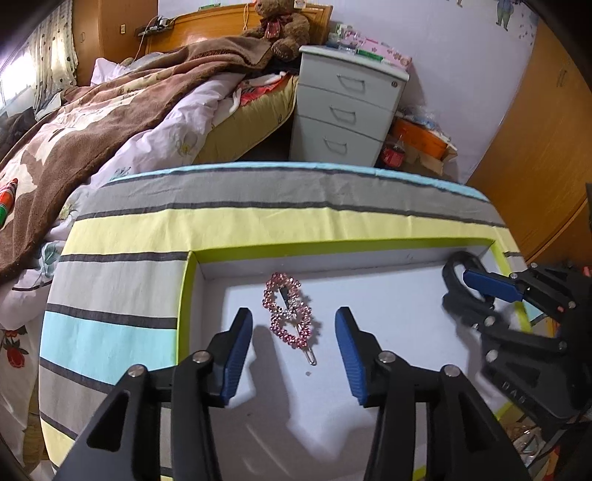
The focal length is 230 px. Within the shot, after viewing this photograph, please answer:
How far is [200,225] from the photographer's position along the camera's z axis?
0.173 m

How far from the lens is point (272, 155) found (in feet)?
3.202

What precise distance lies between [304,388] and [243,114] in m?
0.715

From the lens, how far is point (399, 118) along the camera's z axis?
0.868 m

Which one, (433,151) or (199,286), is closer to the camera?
(199,286)

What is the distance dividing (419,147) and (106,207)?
3.836 feet

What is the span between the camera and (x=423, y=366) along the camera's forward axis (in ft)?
0.419

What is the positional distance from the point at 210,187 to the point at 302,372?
0.174 metres

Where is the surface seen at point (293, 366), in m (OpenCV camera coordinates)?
(0.001, 0.066, 0.123)

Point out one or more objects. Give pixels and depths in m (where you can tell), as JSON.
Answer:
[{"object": "brown blanket", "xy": [111, 111]}, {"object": "striped cloth", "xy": [259, 207], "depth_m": 0.189}, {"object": "pink rhinestone hair clip", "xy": [289, 315], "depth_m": 0.139}, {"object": "band", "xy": [453, 274]}]

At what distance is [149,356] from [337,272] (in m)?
0.142

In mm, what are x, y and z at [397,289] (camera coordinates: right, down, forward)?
(79, 27, 159)

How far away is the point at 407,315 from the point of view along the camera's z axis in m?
0.148

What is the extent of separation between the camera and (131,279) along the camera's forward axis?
14.0 cm

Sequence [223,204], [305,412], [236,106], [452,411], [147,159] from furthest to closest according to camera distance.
[236,106], [147,159], [223,204], [305,412], [452,411]

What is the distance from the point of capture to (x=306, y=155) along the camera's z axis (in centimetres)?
96.0

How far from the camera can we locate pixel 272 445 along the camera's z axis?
9.4 centimetres

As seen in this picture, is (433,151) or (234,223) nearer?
(234,223)
